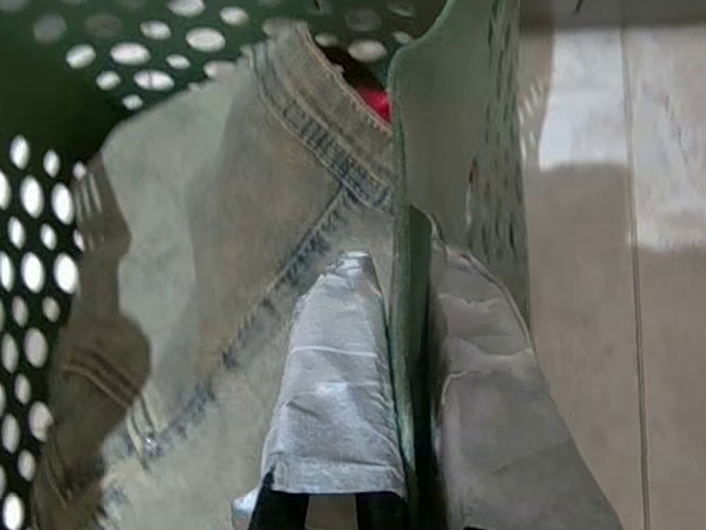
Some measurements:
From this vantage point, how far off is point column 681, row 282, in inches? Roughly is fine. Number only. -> 23
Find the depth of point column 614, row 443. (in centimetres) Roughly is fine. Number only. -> 57
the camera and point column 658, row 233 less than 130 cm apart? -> Yes
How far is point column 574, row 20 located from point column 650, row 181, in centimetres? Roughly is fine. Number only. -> 13
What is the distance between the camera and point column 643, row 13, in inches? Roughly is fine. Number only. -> 23
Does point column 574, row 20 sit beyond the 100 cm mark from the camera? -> No
